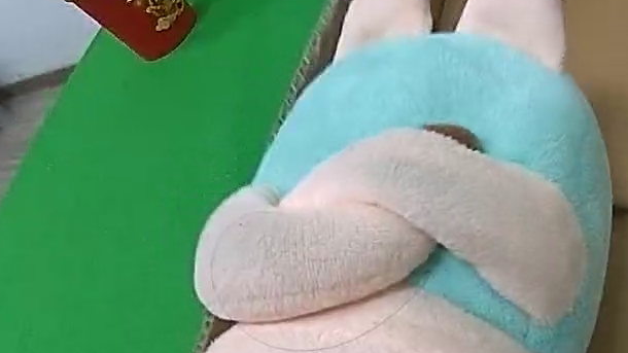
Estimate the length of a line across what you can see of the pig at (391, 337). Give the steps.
True span ~ 8.6 cm
Opposite edges: (204, 343), (593, 332)
Apparent span = sqrt((593 - 204)**2 + (343 - 332)**2) = 389 px
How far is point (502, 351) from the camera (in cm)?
11.8
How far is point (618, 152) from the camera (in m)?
0.23
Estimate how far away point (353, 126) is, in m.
0.15
